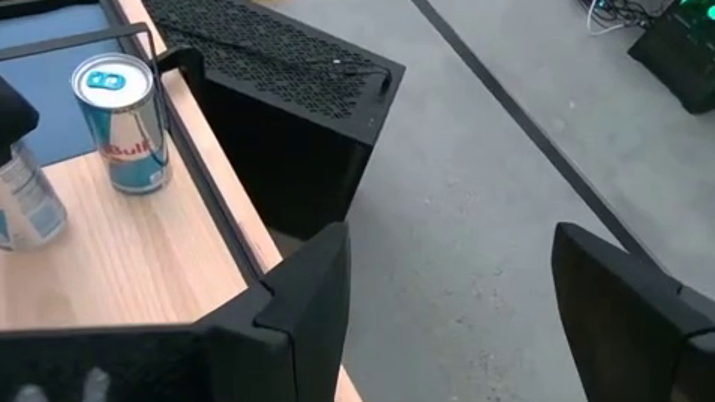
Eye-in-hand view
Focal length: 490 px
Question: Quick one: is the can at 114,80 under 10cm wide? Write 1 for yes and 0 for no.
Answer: 1

